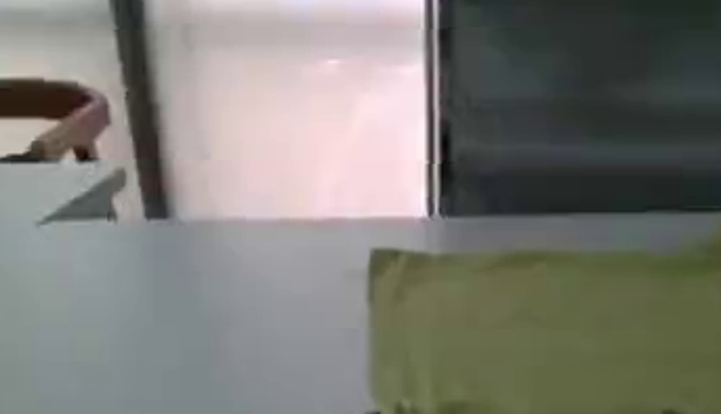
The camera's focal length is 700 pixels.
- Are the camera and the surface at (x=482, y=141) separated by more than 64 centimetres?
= yep
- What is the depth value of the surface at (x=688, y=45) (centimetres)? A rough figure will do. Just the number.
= 139
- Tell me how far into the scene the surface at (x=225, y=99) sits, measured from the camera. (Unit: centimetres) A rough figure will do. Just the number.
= 174
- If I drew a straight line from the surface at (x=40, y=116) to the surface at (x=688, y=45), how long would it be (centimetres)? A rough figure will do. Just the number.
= 143
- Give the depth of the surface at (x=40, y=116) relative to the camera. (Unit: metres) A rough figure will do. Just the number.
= 1.71
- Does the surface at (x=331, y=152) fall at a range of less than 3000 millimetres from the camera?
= yep
